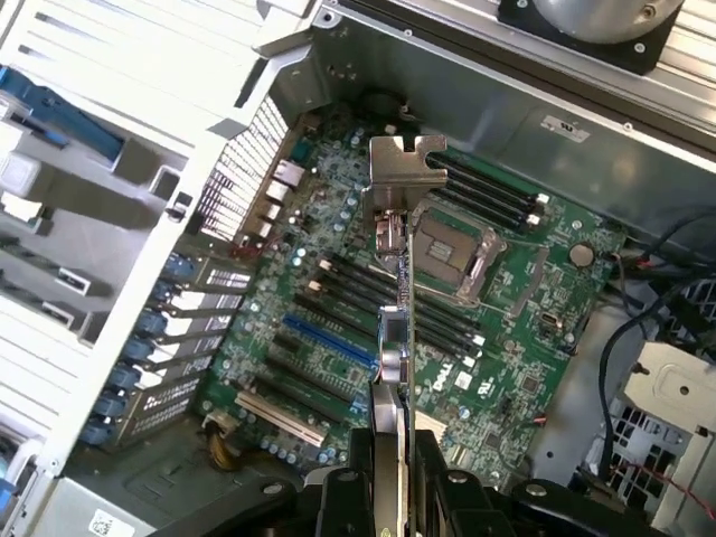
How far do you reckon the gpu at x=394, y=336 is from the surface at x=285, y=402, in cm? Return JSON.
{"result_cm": 28.8}
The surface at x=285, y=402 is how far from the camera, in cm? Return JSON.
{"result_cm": 39.9}
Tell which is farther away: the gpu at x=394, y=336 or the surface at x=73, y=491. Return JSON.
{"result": "surface at x=73, y=491"}
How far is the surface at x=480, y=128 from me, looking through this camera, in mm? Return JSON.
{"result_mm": 349}
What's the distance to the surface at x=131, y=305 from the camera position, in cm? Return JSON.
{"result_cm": 26.0}
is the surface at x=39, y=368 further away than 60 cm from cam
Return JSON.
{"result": false}
